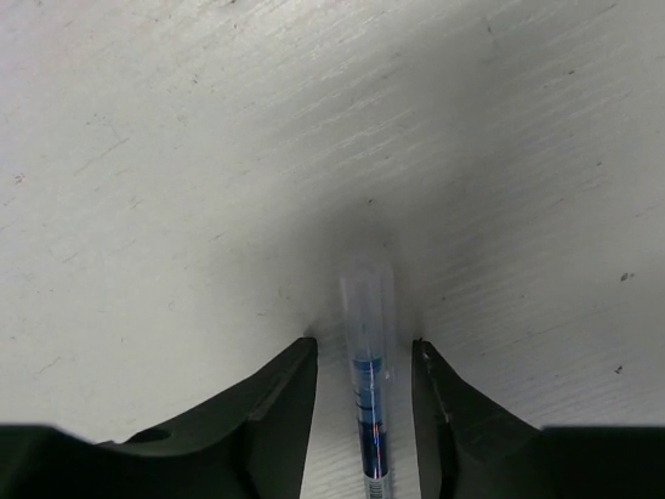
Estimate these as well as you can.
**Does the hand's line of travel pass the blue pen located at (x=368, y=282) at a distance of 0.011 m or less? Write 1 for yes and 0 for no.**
0

